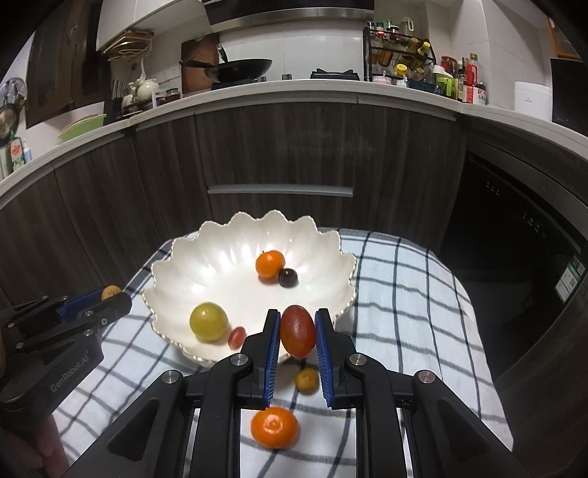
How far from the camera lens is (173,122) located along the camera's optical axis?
0.753 meters

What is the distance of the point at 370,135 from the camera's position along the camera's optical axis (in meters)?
0.685

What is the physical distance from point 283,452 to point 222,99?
0.921 m

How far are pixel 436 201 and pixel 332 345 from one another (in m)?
0.877

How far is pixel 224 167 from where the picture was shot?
84.2 centimetres

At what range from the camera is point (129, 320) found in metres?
0.278

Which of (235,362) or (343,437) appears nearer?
(235,362)

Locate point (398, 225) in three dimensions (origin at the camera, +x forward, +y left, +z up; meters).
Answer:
(0.842, -0.413, 0.060)

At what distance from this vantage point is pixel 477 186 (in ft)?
1.773

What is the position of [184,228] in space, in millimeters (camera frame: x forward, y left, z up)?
(1050, 544, 59)

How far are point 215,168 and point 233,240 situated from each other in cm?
57.5

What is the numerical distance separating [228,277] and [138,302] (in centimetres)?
16.9

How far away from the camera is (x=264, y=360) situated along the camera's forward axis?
0.235ft

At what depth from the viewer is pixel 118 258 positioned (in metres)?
0.815

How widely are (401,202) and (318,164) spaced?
1.105 ft

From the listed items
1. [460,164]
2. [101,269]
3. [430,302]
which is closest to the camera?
[430,302]

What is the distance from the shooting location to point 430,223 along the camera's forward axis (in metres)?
0.806

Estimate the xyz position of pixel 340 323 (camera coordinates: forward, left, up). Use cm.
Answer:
(28.3, -6.2, -11.1)

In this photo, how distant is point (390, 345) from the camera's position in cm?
24.5

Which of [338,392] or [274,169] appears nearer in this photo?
[338,392]

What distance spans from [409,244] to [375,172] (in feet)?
1.369

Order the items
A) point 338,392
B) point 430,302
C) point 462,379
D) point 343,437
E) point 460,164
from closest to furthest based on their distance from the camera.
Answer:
point 338,392 → point 343,437 → point 462,379 → point 430,302 → point 460,164

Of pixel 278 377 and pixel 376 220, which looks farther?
pixel 376 220
